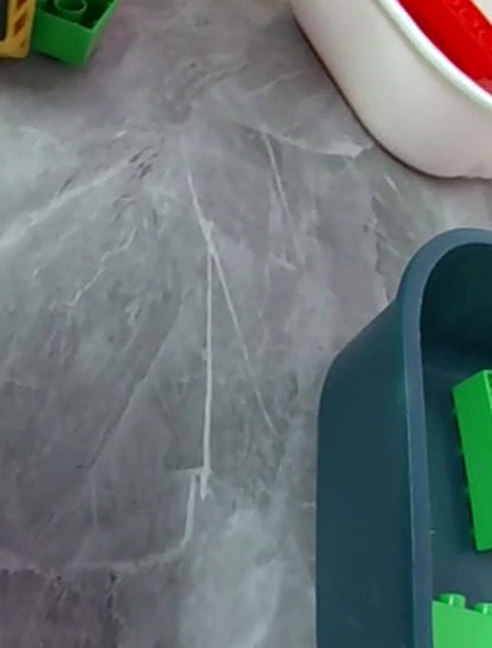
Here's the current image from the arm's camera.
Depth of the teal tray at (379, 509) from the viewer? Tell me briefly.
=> Around 152 mm.
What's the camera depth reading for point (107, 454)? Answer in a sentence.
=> The camera is 178 mm from point (107, 454).
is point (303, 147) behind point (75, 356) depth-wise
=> yes
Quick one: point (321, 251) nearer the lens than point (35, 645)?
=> no
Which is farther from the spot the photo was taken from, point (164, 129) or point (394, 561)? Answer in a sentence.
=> It's point (164, 129).
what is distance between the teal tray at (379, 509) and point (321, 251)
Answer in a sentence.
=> I'd say 120 mm.
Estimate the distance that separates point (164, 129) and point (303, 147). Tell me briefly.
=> Roughly 63 mm.
